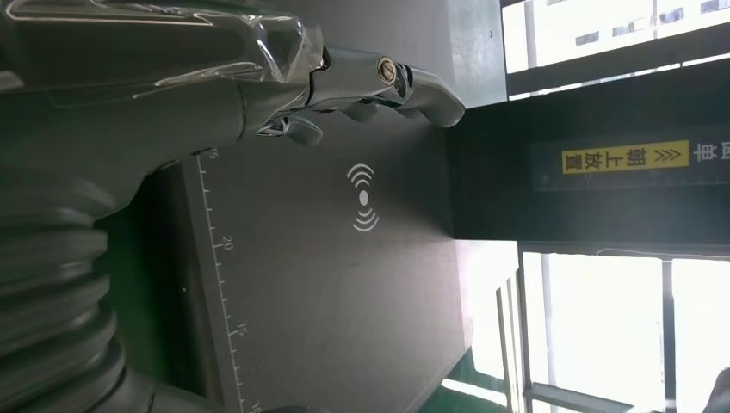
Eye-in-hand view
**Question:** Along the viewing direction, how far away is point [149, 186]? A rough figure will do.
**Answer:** Roughly 173 mm

